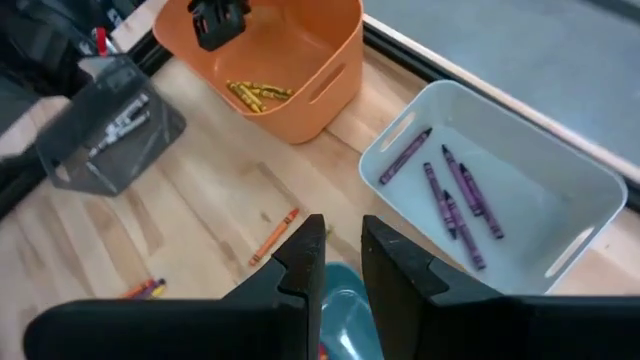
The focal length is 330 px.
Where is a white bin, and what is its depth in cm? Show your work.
Position in the image: (554, 194)
Edge pixels: (437, 245), (537, 128)
Apparent size = sqrt((537 - 437)^2 + (245 - 128)^2) = 154 px
Real size ≈ 15.1 cm
Depth = focal length * real size / apparent size = 330 * 15.1 / 154 = 32.4 cm
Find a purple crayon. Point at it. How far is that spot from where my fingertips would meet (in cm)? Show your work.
Where the fingertips would meet: at (349, 233), depth ≈ 10.9 cm
Purple crayon: at (421, 139), depth ≈ 39.2 cm
Forward = object depth - fingertip depth = 39.2 - 10.9 = 28.3 cm
Right of the fingertips ≈ 11.5 cm
Down from the fingertips ≈ -6.5 cm
Total distance = sqrt(forward^2 + right^2 + down^2) = sqrt(28.3^2 + 11.5^2 + (-6.5)^2) = 31.2 cm
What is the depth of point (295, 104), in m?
0.34
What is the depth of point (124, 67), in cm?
53.0
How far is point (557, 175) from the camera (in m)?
0.32
